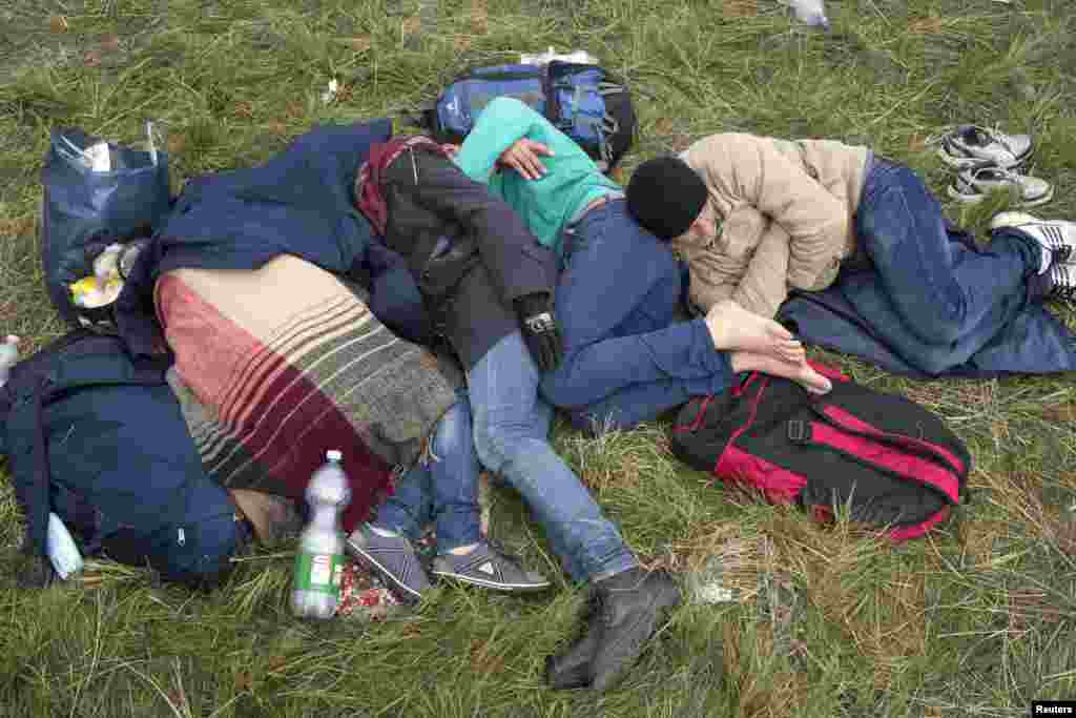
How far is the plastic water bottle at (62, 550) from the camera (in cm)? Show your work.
Endpoints: (48, 514), (78, 573)
Physical size ≈ 21.5 cm
Size in the image = √((78 − 48)² + (573 − 514)²) = 66 px
Focal length ≈ 880 px
Distance = focal length × physical size ÷ size in the image = 880 × 21.5 ÷ 66 = 286.7 cm
